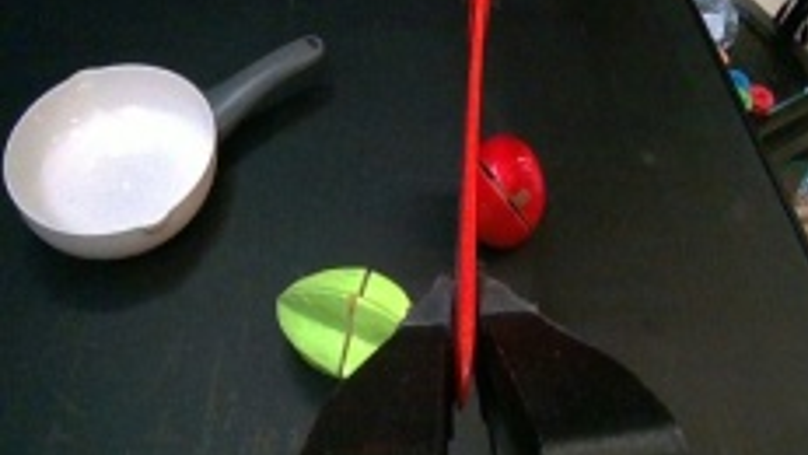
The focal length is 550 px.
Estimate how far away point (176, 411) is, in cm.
28.6
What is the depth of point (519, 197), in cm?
33.2
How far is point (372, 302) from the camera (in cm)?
28.0
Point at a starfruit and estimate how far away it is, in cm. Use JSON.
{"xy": [344, 309], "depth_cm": 28.0}
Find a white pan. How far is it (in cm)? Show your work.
Pixel: (106, 148)
Opposite edges: (156, 69), (180, 228)
Apparent size = √((180 - 156)² + (228 - 69)²) = 161 px
Actual size ≈ 9.9 cm
Depth = focal length · actual size / apparent size = 550 · 9.9 / 161 = 33.8 cm
